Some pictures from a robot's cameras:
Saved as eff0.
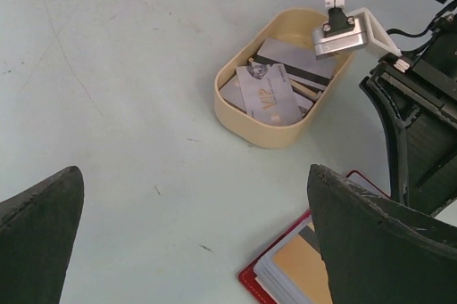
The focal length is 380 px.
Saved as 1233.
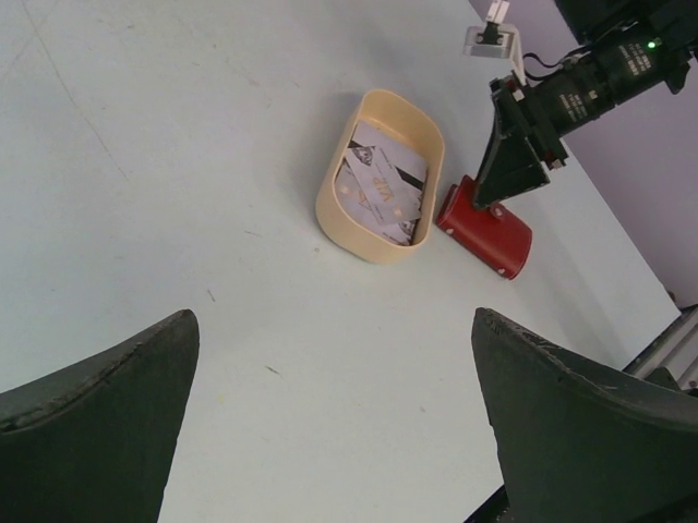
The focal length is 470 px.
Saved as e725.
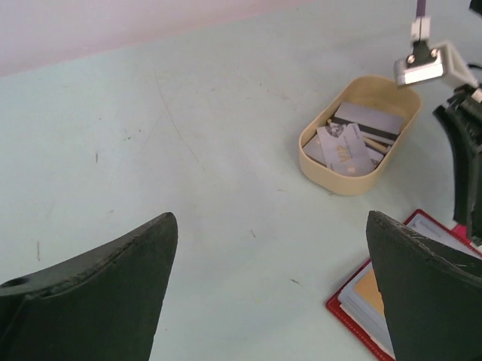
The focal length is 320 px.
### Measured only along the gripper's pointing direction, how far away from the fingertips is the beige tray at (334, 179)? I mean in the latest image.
0.151m

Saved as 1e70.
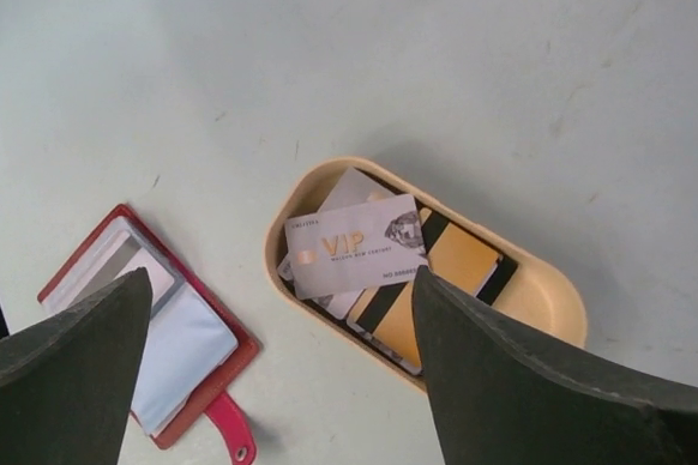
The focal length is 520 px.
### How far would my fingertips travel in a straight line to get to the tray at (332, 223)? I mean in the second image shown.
0.255m

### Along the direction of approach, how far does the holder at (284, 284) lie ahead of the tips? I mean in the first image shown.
0.013m

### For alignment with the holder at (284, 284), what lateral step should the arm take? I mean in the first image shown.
0.067m to the right

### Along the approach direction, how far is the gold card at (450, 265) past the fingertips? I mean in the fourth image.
0.098m

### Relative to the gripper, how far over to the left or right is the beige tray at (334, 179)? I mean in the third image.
0.069m to the right

